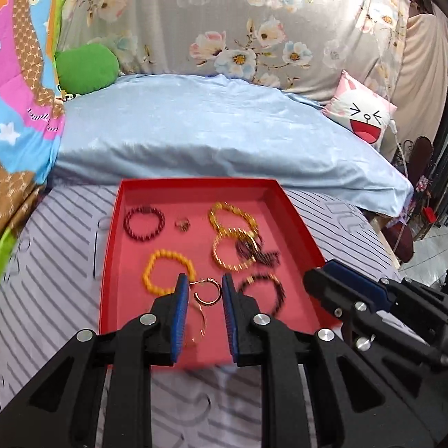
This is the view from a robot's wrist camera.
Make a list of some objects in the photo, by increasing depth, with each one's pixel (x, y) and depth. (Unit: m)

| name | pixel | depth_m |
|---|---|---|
| yellow beaded bracelet | [158, 291] | 0.222 |
| black beaded bracelet | [281, 295] | 0.232 |
| gold bracelet | [238, 233] | 0.293 |
| gold ring | [183, 224] | 0.299 |
| dark red beaded bracelet | [146, 209] | 0.306 |
| gold bracelet | [251, 222] | 0.311 |
| red tray | [185, 204] | 0.327 |
| light blue blanket | [164, 125] | 0.455 |
| green pillow | [88, 68] | 0.638 |
| white cartoon face pillow | [354, 106] | 0.766 |

